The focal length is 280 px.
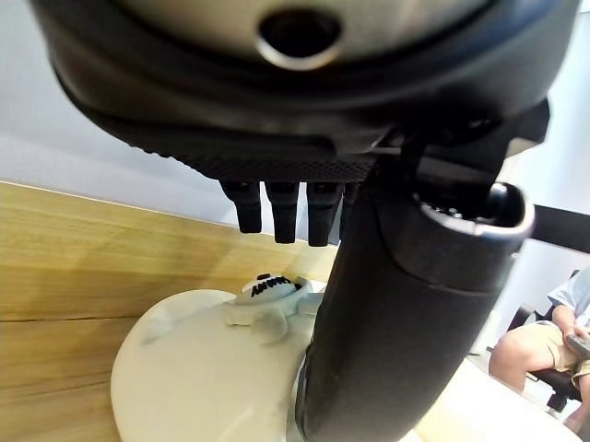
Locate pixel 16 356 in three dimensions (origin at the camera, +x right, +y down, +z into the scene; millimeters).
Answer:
(-120, 51, 111)

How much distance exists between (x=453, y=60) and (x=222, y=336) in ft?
0.415

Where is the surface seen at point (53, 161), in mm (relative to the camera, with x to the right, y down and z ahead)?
(-139, -39, 151)

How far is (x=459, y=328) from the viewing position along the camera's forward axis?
6.2 cm

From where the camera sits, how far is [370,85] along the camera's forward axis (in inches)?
1.89

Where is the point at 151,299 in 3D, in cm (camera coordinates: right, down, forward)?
(-9.8, 4.2, 17.3)

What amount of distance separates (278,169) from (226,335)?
86 mm

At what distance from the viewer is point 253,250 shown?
21.5 centimetres

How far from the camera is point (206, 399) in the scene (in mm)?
111

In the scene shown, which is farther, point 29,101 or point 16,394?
point 29,101

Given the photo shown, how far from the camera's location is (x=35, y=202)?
0.122 metres

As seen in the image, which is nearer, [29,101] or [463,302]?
[463,302]

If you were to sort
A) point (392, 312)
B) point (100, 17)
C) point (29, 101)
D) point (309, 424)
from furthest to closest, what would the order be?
point (29, 101), point (309, 424), point (392, 312), point (100, 17)

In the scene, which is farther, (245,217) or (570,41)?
(245,217)

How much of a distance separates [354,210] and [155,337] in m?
0.125

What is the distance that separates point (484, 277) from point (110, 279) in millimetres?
175

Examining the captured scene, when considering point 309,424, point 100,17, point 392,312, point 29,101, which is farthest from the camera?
point 29,101

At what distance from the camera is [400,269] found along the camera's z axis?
0.184 ft

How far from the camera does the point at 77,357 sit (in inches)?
4.95

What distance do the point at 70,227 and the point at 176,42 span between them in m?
0.132

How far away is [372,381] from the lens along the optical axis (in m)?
0.072

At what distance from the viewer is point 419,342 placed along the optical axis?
64 millimetres

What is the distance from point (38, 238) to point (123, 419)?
3.47 inches
